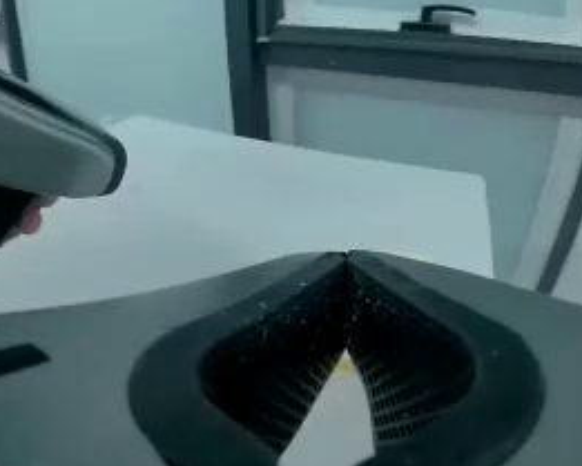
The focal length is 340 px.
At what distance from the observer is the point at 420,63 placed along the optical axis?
24.90 inches

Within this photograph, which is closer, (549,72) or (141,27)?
(549,72)

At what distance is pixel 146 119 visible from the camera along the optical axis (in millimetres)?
782

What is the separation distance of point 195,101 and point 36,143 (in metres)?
1.055

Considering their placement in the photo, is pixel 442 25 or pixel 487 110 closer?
pixel 442 25

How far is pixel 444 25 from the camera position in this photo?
0.578 meters

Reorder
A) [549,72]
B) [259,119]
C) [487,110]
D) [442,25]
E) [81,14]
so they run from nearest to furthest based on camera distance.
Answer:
1. [549,72]
2. [442,25]
3. [487,110]
4. [259,119]
5. [81,14]

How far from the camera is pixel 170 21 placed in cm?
91.5

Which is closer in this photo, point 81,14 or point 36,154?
point 36,154

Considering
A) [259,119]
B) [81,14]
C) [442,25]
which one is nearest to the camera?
[442,25]

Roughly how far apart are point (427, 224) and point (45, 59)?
6.378 ft

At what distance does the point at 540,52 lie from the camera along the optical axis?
49.2 centimetres

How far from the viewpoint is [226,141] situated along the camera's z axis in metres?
0.672

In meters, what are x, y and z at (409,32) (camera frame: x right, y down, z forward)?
(0.258, -0.427, 0.613)

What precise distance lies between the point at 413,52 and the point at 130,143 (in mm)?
645

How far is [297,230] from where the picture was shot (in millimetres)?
460

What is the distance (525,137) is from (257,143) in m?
0.639

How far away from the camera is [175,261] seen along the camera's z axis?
0.430 meters

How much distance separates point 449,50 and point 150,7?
3.164 ft

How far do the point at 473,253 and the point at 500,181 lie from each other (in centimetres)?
53.3

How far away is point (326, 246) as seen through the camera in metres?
0.433

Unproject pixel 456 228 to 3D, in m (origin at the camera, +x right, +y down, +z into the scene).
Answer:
(0.217, 0.005, 0.431)

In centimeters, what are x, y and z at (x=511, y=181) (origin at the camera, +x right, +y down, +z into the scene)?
(57.3, -9.7, 77.6)
